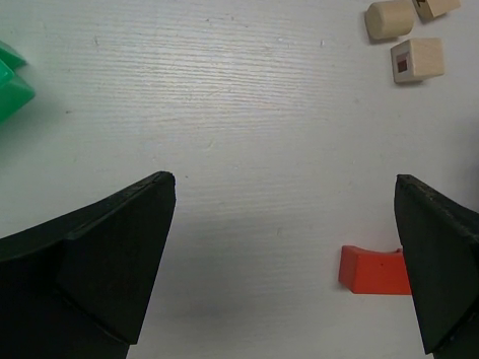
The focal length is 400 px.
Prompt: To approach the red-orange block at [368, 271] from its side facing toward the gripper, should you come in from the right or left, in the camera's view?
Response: Left.

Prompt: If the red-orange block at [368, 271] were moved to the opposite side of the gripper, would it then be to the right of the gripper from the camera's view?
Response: No.

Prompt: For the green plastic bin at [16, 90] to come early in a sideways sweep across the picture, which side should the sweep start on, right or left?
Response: Left.

